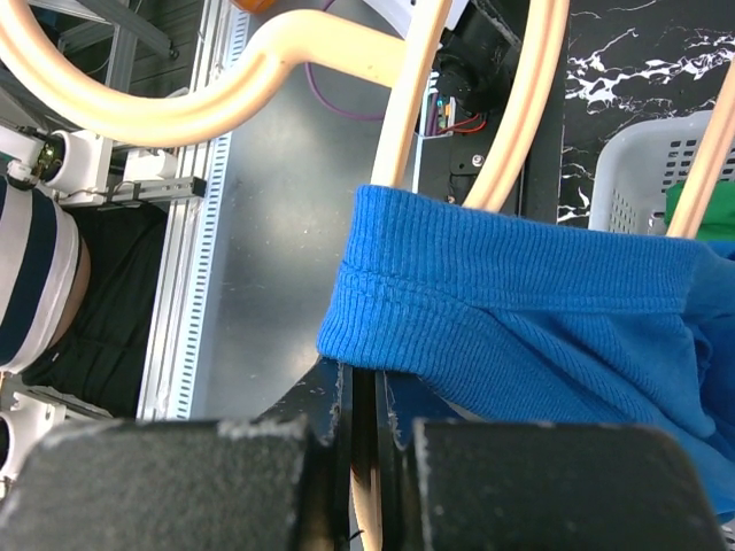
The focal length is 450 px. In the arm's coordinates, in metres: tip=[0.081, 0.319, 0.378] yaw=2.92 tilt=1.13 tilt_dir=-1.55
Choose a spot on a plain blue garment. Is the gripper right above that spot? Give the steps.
Plain blue garment: at (526, 320)
Spot straight below the gripper: (529, 359)
Gap right in the picture ≈ 0.053 m
Gap up in the picture ≈ 0.002 m
Picture right, in the arm's axes = (cos(yaw), sin(yaw)) = (cos(2.92), sin(2.92)) = (-0.976, 0.220)
Picture up, in the arm's axes = (-sin(yaw), cos(yaw)) = (-0.220, -0.976)
Move = gap right * picture right + gap up * picture up = 0.053 * (-0.976, 0.220) + 0.002 * (-0.220, -0.976) = (-0.052, 0.010) m
Goal = tip + move = (0.081, 0.319) + (-0.052, 0.010) = (0.029, 0.329) m
Length of the move = sqrt((-0.052)^2 + 0.010^2) = 0.053 m
Lined up (within 0.02 m)? 0.053 >= 0.02, so no
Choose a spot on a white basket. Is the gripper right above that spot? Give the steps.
White basket: at (647, 157)
Spot straight below the gripper: (529, 359)
Gap right in the picture ≈ 0.119 m
Gap up in the picture ≈ 0.161 m
Picture right, in the arm's axes = (cos(yaw), sin(yaw)) = (cos(2.92), sin(2.92)) = (-0.976, 0.220)
Picture up, in the arm's axes = (-sin(yaw), cos(yaw)) = (-0.220, -0.976)
Move = gap right * picture right + gap up * picture up = 0.119 * (-0.976, 0.220) + 0.161 * (-0.220, -0.976) = (-0.152, -0.131) m
Goal = tip + move = (0.081, 0.319) + (-0.152, -0.131) = (-0.071, 0.188) m
Length of the move = sqrt((-0.152)^2 + (-0.131)^2) = 0.201 m
Lined up (within 0.02 m)? 0.201 >= 0.02, so no
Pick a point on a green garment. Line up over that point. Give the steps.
Green garment: at (718, 224)
Spot straight below the gripper: (529, 359)
Gap right in the picture ≈ 0.163 m
Gap up in the picture ≈ 0.101 m
Picture right, in the arm's axes = (cos(yaw), sin(yaw)) = (cos(2.92), sin(2.92)) = (-0.976, 0.220)
Picture up, in the arm's axes = (-sin(yaw), cos(yaw)) = (-0.220, -0.976)
Move = gap right * picture right + gap up * picture up = 0.163 * (-0.976, 0.220) + 0.101 * (-0.220, -0.976) = (-0.181, -0.063) m
Goal = tip + move = (0.081, 0.319) + (-0.181, -0.063) = (-0.100, 0.256) m
Length of the move = sqrt((-0.181)^2 + (-0.063)^2) = 0.192 m
Lined up before moving (within 0.02 m)? 0.192 >= 0.02, so no
